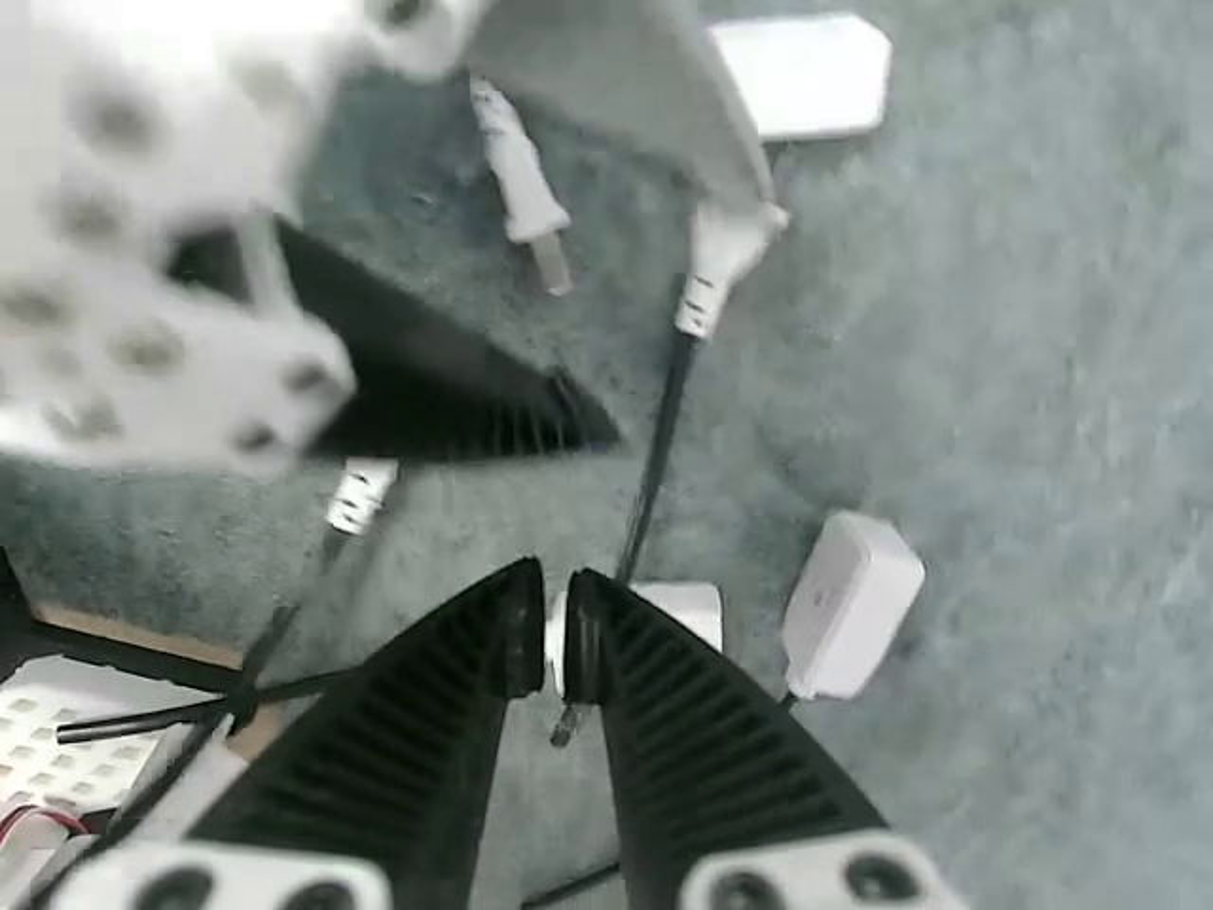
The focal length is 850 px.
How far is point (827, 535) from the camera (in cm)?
25.7
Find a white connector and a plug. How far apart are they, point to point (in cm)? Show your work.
White connector: at (537, 218), depth ≈ 20.1 cm
Plug: at (730, 241), depth ≈ 22.0 cm
Gap in the image plane ≈ 4.8 cm
Depth gap = 22.0 - 20.1 = 1.9 cm
Straight-line distance = √(gap in the image plane² + depth gap²) = √(4.8² + 1.9²) = 5.2 cm
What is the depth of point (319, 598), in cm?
24.7
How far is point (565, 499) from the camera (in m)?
0.247
